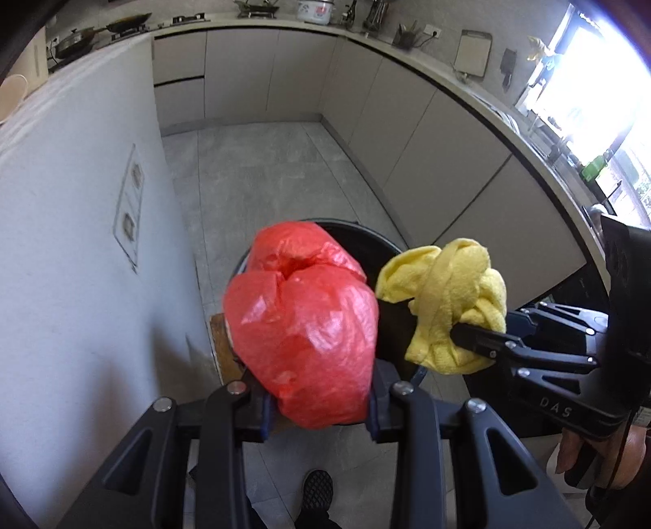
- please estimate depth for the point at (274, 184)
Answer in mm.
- 1237 mm
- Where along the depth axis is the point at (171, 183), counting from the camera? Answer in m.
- 0.583 m
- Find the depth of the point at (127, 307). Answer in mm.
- 208 mm
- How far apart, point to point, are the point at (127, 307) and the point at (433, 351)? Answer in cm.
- 28.8 cm
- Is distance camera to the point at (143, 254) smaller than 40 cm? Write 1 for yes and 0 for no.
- 1
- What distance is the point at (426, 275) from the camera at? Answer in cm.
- 15.0 cm
